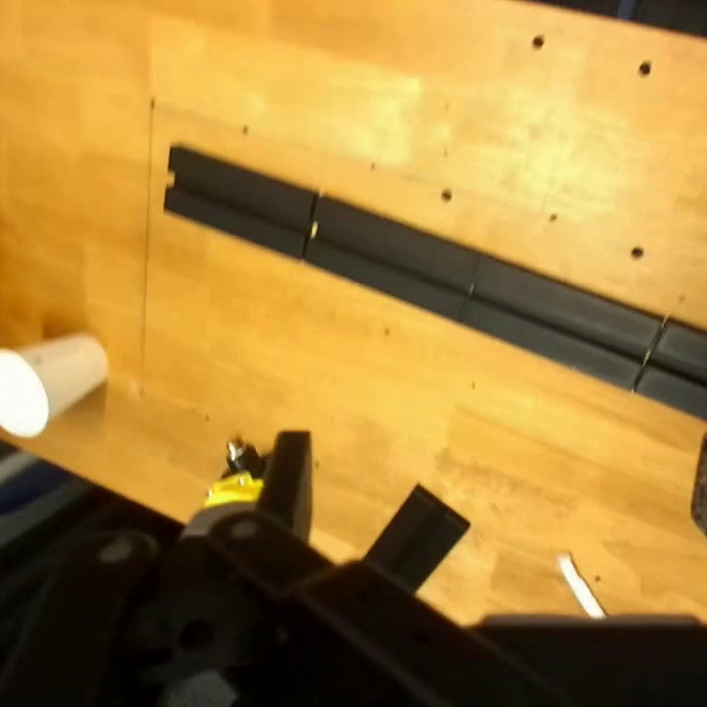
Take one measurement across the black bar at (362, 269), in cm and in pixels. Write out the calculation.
Actual span ≈ 15.5 cm
Opposite edges: (306, 248), (461, 307)
Apparent span = √((461 - 306)² + (307 - 248)²) = 166 px
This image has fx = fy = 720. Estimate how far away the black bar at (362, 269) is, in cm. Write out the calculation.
Distance from the camera = focal length × actual span / apparent span = 720 × 15.5 / 166 = 67.2 cm
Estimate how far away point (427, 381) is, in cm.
67.8
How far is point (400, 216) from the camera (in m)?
0.630
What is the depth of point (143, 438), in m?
0.846
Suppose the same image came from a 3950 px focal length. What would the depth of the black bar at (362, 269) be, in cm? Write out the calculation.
Distance from the camera = focal length × actual span / apparent span = 3950 × 15.5 / 166 = 368.8 cm
